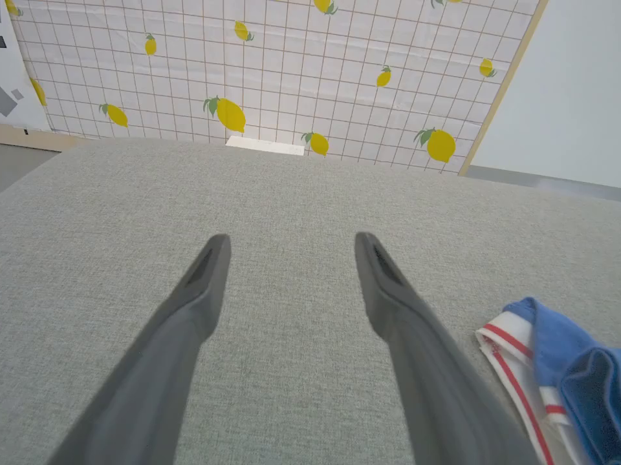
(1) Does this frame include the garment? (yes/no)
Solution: yes
